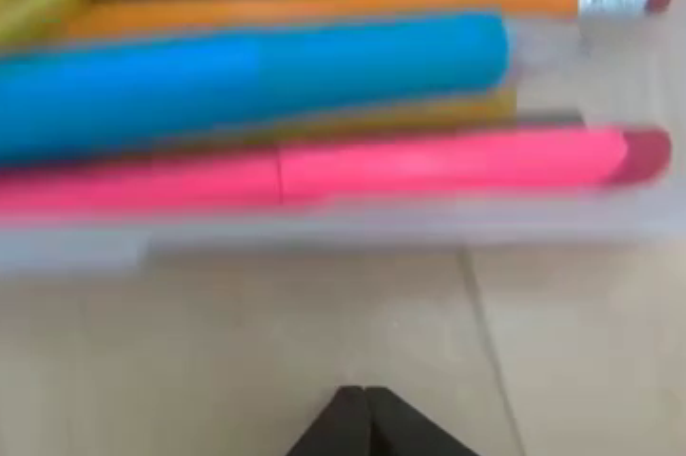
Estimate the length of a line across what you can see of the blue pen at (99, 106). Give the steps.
Physical size ≈ 1.7 cm
Edge pixels: (93, 47), (105, 153)
Apparent size = √((105 − 93)² + (153 − 47)²) = 107 px
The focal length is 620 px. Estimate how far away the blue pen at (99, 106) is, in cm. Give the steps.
Distance = focal length × physical size / apparent size = 620 × 1.7 / 107 = 9.9 cm
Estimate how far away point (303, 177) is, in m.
0.10
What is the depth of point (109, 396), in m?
0.11
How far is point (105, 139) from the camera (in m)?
0.10
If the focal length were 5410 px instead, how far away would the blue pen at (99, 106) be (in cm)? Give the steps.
Distance = focal length × physical size / apparent size = 5410 × 1.7 / 107 = 86.0 cm
